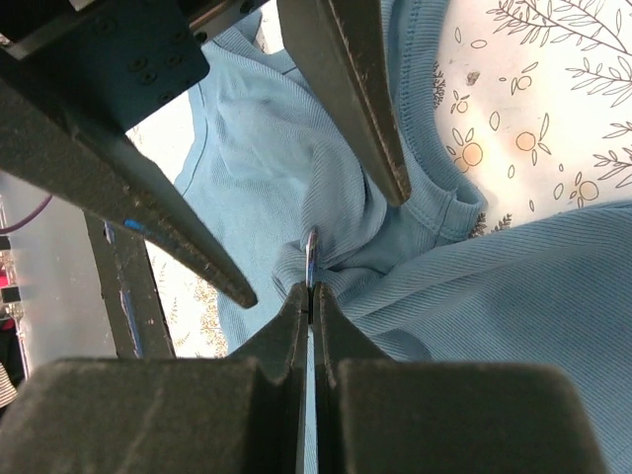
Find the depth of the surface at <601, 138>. It's 15.8 centimetres away.
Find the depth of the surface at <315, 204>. It's 18.0 centimetres away.
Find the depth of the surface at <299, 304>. It's 11.6 centimetres away.
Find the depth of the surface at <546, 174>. It's 17.2 centimetres away.
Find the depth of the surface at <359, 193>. It's 20.0 centimetres away.
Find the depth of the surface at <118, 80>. It's 11.6 centimetres away.
